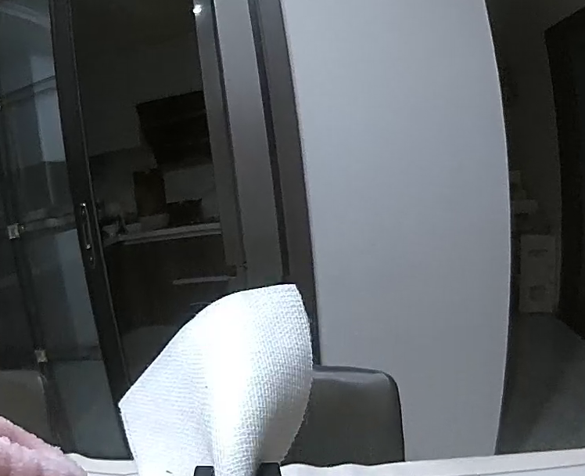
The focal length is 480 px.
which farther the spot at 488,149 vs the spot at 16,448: the spot at 488,149
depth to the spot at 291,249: 4.6 ft
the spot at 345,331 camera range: 4.6 ft
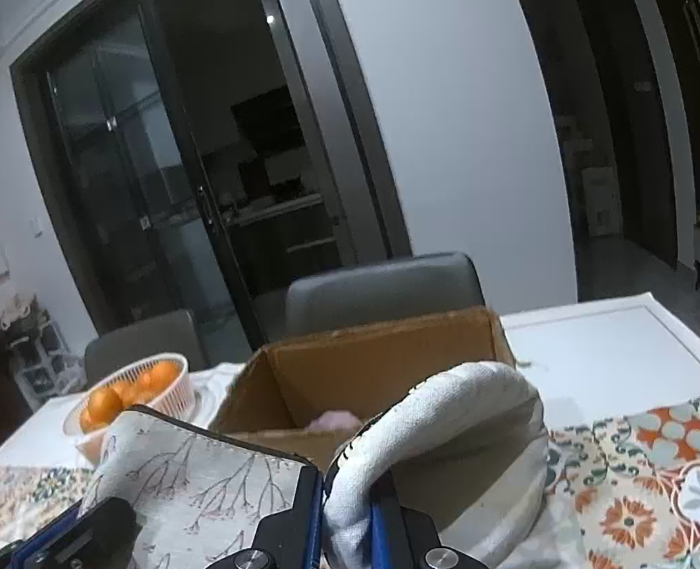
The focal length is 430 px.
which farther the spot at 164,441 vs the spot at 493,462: the spot at 164,441
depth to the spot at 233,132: 11.7 ft
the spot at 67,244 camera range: 5.7 ft
